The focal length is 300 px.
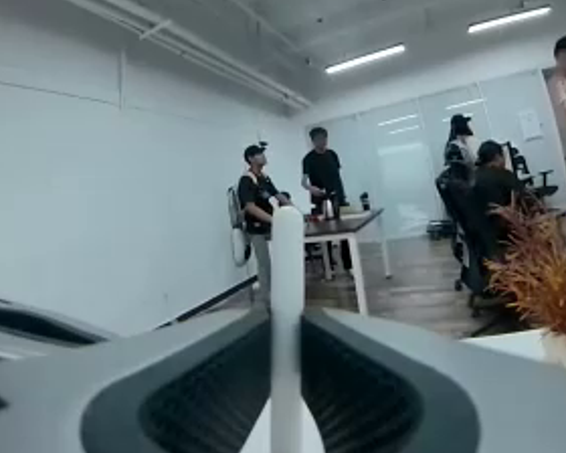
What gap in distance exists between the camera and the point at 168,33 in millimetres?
2365

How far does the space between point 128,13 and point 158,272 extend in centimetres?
233.5

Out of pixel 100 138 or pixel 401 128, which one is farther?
pixel 401 128

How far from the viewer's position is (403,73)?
4.595 m

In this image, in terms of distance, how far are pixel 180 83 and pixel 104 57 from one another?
3.162 feet

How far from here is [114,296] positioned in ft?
7.833

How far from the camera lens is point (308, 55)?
4693 millimetres

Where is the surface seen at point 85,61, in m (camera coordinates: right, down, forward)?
(-1.732, -1.351, 2.096)

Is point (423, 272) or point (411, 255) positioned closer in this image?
point (423, 272)

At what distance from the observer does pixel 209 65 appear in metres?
3.091

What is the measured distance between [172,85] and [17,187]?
6.268 ft

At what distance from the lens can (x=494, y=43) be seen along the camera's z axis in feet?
12.639

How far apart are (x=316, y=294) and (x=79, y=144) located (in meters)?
2.665

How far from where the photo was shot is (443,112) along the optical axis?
14.574ft

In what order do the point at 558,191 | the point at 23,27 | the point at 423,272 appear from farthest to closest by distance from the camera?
the point at 558,191 > the point at 423,272 > the point at 23,27

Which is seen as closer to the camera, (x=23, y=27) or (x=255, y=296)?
(x=23, y=27)

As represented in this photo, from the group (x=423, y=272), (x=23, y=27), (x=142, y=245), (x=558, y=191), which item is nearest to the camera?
(x=23, y=27)

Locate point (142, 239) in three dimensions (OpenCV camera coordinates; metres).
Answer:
(-1.265, 0.151, 2.652)

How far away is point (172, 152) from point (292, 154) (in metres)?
2.677

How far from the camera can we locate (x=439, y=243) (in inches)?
164.48

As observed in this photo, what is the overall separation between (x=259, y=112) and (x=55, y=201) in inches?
127.54

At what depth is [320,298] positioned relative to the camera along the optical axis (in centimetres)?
313.4

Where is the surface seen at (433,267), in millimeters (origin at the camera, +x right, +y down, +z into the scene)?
(1652, 501, 3241)
